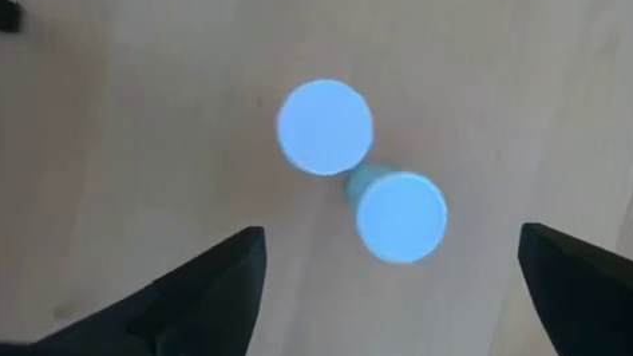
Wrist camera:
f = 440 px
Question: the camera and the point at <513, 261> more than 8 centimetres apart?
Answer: yes

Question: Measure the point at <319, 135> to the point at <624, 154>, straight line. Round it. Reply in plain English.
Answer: Straight line: 15 centimetres.

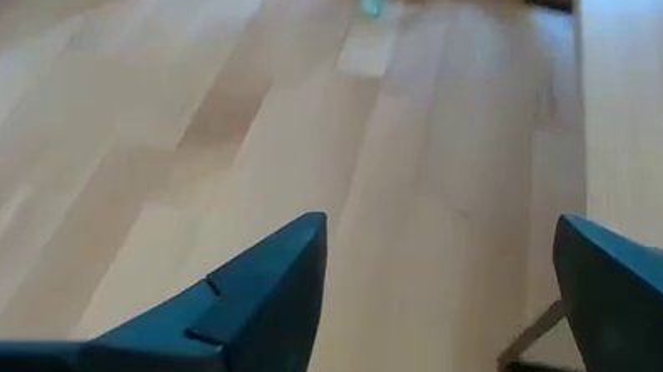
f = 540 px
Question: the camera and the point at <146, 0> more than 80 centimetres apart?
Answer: no

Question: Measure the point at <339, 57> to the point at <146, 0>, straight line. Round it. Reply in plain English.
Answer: Straight line: 20 centimetres.

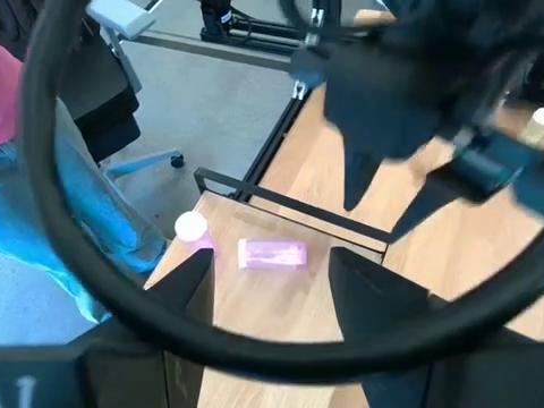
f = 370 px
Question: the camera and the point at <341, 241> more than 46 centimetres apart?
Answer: no

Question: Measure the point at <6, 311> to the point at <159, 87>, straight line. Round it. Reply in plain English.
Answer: Straight line: 134 centimetres.

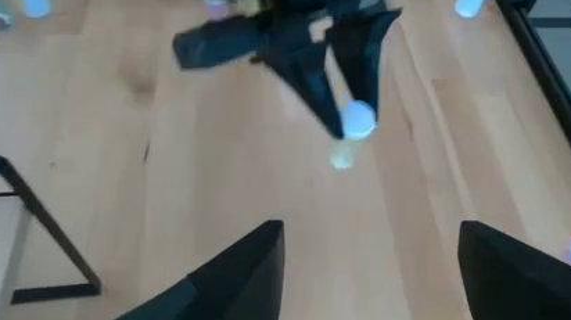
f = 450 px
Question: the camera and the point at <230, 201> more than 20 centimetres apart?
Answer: yes

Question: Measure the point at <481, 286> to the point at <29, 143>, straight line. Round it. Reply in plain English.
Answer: Straight line: 49 centimetres.

